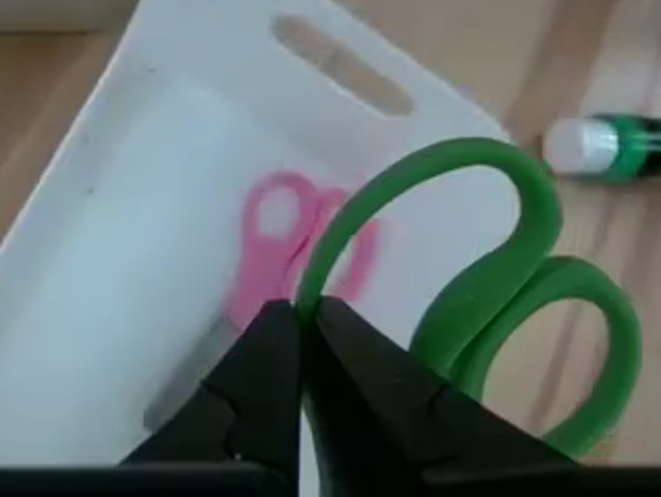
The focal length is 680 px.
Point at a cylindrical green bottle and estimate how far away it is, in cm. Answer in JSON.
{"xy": [610, 146], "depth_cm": 31.8}
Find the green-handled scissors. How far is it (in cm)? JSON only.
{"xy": [518, 279], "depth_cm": 10.2}
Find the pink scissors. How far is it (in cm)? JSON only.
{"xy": [273, 260], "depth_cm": 26.2}
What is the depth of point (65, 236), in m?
0.24
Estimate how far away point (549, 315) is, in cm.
32.4
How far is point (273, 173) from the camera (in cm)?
27.1
